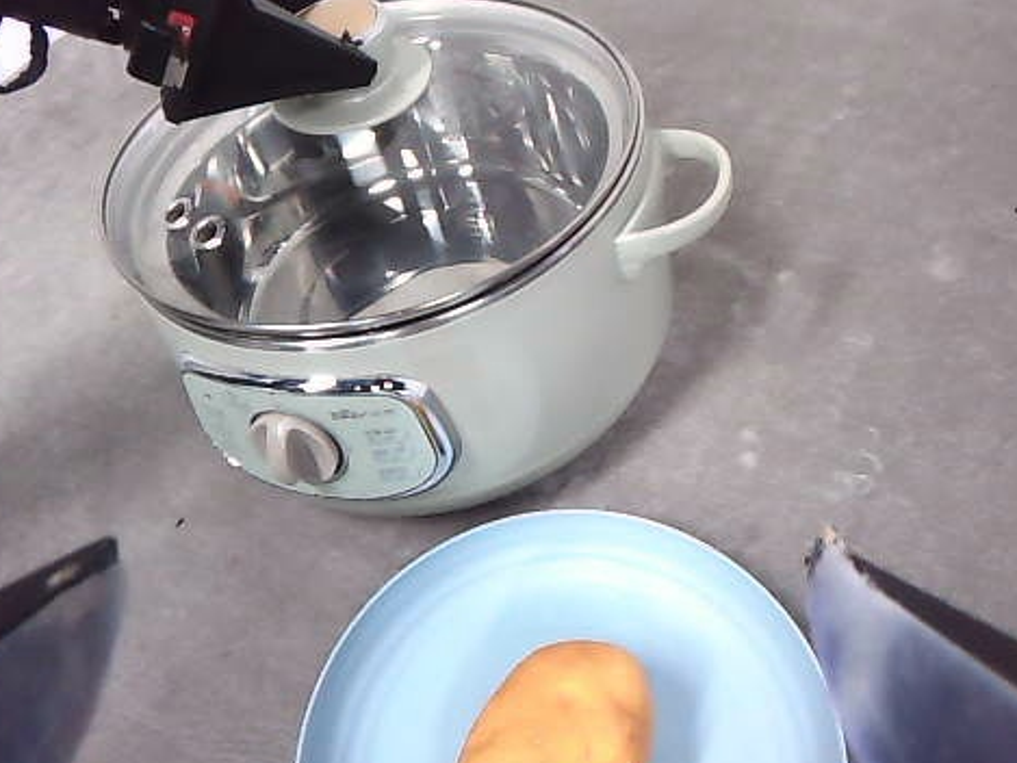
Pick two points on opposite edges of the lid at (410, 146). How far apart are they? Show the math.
Physical size: about 23.0 cm
Edge pixels: (136, 284), (609, 48)
Size in pixels = sqrt((609 - 136)^2 + (284 - 48)^2) = 529 px
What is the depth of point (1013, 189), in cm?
51.8
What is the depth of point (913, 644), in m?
0.086
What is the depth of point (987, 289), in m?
0.480
